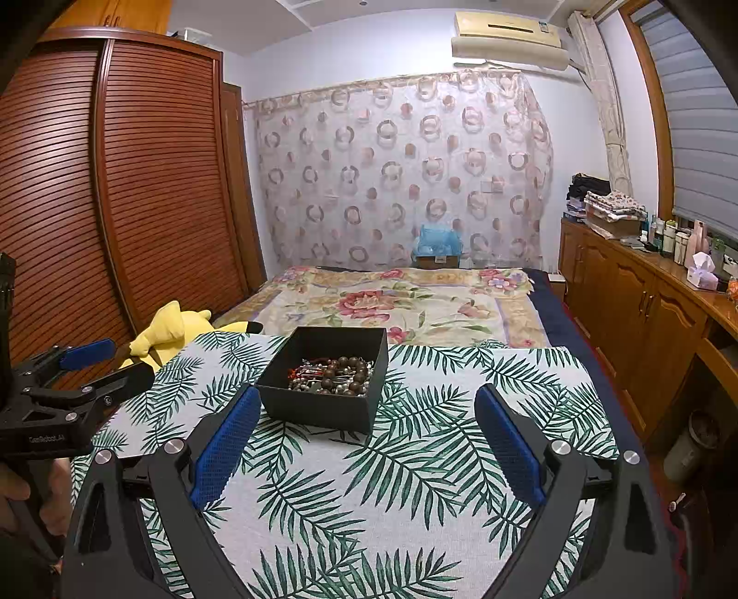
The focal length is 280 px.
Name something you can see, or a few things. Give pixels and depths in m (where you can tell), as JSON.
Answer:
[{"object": "jewelry", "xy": [332, 373], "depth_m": 0.333}, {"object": "slatted wooden wardrobe", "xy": [116, 208]}]

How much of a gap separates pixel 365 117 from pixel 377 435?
84.77 inches

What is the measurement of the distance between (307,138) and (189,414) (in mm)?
2199

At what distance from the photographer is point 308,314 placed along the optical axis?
1.210 meters

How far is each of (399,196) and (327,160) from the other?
634 mm

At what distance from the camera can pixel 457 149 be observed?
1.730m

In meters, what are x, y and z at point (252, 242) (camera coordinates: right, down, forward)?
(-0.987, -0.585, 2.245)

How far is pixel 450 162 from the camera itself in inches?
70.53

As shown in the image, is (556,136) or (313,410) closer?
(313,410)

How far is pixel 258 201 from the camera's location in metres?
2.229

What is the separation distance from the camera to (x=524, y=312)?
3.345ft

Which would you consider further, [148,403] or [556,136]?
[556,136]

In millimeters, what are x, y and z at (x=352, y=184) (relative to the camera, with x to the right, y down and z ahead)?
(-117, -966, 2014)

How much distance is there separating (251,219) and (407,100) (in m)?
1.590

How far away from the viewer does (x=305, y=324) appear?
1.119m

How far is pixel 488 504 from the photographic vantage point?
188 mm

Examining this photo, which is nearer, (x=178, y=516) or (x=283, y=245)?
(x=178, y=516)

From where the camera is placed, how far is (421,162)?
1.844 metres
